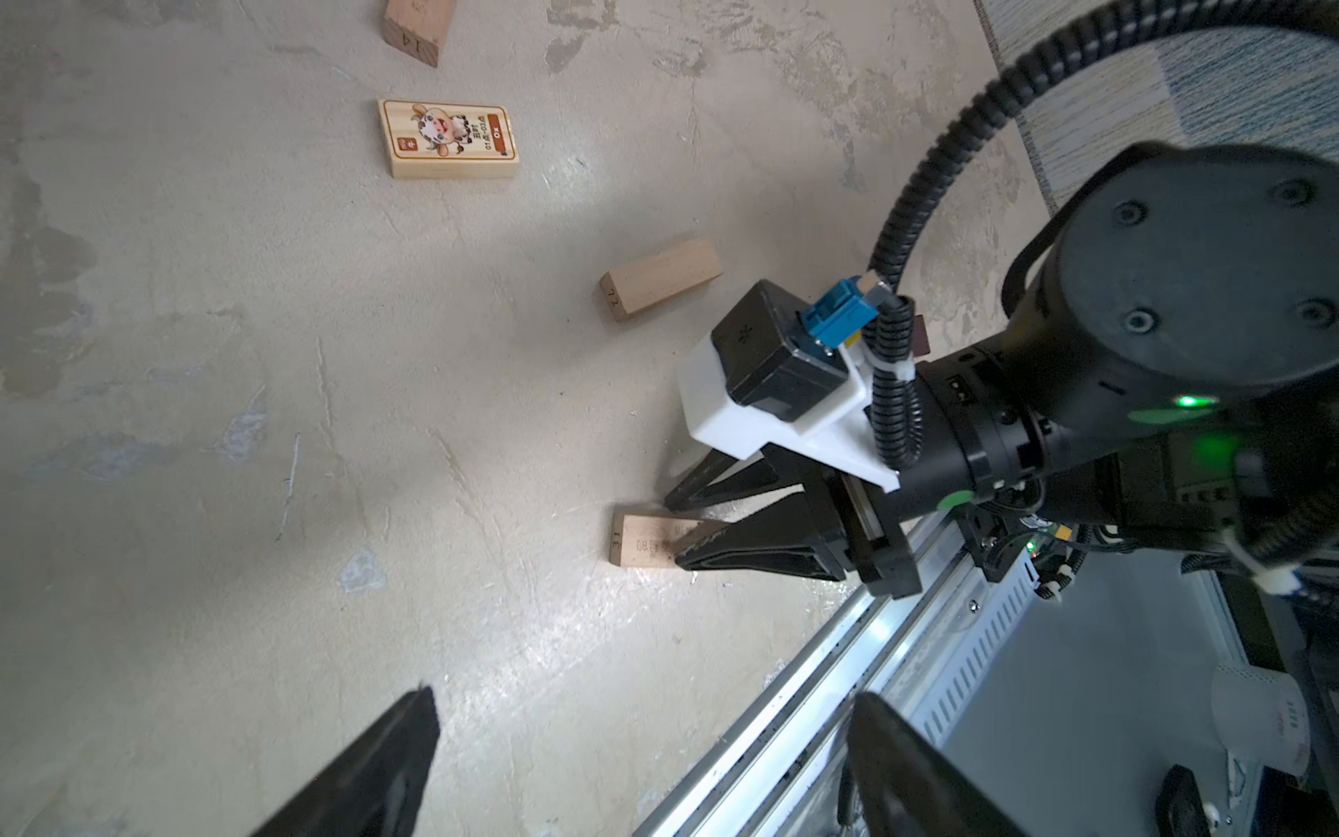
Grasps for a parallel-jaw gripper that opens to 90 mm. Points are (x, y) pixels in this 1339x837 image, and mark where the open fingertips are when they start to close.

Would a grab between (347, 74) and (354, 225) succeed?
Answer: No

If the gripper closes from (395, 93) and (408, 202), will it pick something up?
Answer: Yes

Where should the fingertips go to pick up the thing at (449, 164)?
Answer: [[437, 97], [462, 199]]

